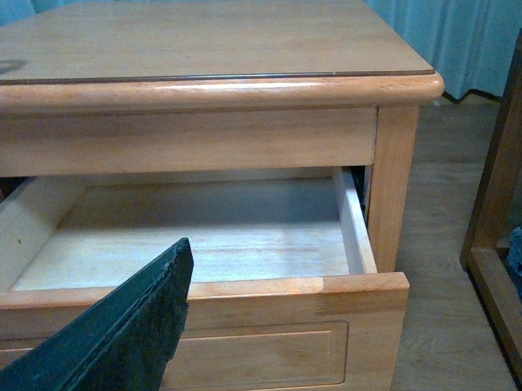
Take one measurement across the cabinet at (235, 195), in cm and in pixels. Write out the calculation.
Physical size ≈ 40.1 cm
Endpoints: (10, 195), (404, 195)
Size in pixels = 404 - 10 = 394 px
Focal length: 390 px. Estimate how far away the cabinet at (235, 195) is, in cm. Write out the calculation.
Distance = focal length * physical size / size in pixels = 390 * 40.1 / 394 = 39.7 cm
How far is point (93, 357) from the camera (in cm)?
6.4
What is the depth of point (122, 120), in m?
0.326
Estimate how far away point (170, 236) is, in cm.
45.4
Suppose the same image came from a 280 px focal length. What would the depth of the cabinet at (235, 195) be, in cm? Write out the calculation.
Distance = focal length * physical size / size in pixels = 280 * 40.1 / 394 = 28.5 cm
